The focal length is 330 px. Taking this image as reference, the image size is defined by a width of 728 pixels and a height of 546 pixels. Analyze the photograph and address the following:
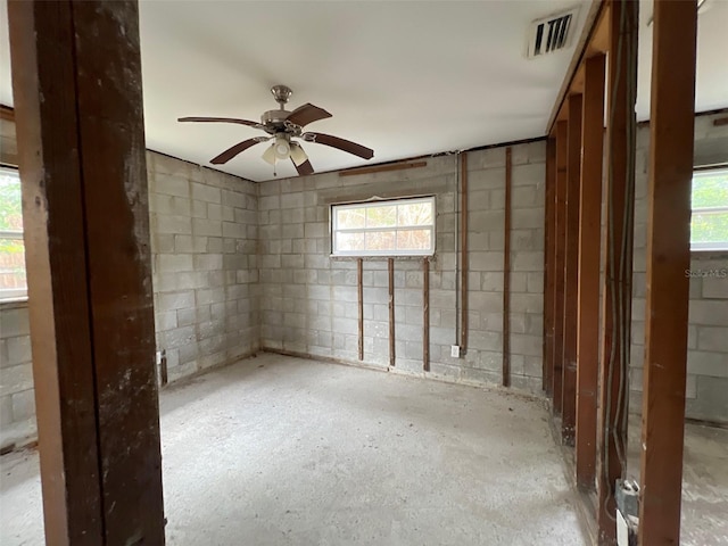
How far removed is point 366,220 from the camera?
379 cm

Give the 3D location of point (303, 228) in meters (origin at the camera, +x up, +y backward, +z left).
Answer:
(0.57, -4.13, 0.77)

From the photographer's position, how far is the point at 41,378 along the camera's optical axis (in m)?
0.59

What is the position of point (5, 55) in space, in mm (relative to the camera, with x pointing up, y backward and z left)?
(1076, -1613, 1773)

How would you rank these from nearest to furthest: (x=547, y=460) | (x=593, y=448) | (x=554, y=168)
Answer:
(x=593, y=448), (x=547, y=460), (x=554, y=168)

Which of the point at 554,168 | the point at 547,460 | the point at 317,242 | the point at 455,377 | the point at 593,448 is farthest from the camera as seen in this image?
the point at 317,242

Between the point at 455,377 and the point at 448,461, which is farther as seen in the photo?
the point at 455,377

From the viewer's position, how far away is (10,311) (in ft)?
7.38

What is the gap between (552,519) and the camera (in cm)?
165

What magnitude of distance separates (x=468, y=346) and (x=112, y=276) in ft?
10.4

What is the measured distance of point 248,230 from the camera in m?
4.30

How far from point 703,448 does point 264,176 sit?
15.3 feet

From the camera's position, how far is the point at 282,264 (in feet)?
14.2

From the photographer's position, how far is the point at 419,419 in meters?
2.67

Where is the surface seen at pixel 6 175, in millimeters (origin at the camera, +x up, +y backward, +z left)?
(673, -2260, 2475)

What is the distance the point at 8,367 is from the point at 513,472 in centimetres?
343

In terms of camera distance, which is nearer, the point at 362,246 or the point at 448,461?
the point at 448,461

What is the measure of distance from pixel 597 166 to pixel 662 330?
3.15ft

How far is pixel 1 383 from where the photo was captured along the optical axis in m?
2.24

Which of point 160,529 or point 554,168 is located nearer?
point 160,529

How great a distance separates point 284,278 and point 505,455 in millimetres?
3142

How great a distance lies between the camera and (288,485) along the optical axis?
6.32ft

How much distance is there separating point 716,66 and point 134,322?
2968 mm
